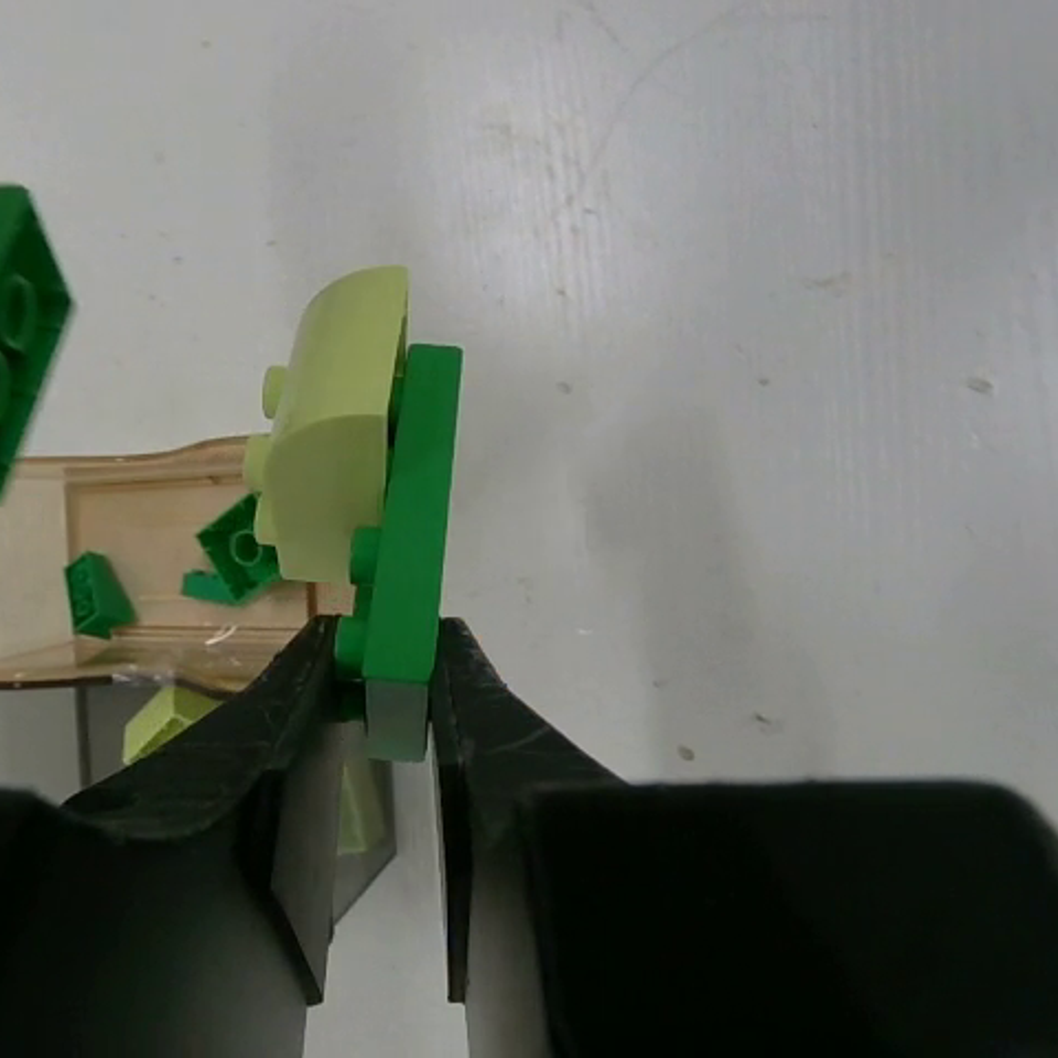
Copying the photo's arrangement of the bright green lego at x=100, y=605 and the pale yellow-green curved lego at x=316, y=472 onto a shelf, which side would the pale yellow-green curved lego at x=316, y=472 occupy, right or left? right
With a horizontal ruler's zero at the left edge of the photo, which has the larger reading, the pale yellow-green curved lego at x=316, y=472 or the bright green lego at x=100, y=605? the pale yellow-green curved lego
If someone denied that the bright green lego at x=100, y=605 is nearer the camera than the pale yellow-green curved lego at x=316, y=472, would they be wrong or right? right
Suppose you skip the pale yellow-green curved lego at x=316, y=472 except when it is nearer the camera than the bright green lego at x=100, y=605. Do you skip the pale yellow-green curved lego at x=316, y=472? no
